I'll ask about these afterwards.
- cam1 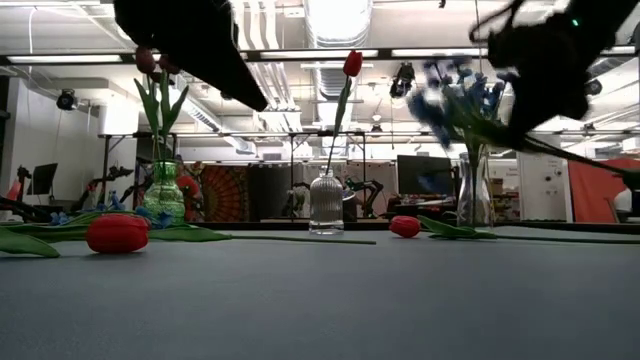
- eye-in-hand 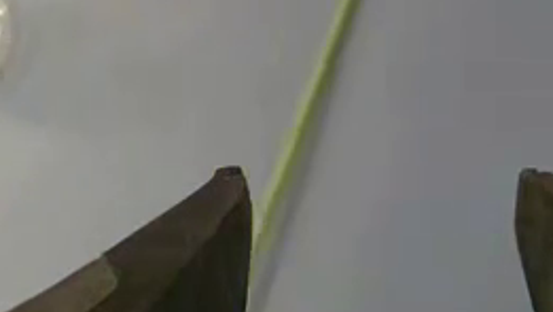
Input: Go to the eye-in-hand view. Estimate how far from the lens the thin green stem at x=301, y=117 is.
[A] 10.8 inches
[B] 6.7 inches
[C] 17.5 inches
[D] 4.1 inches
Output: A
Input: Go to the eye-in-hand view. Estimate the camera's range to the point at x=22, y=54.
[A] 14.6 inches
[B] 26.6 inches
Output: A
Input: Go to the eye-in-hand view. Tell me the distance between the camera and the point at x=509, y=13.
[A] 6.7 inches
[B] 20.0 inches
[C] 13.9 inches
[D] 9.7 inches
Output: D
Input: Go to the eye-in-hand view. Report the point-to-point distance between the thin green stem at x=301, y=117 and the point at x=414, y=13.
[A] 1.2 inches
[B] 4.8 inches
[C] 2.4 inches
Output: C
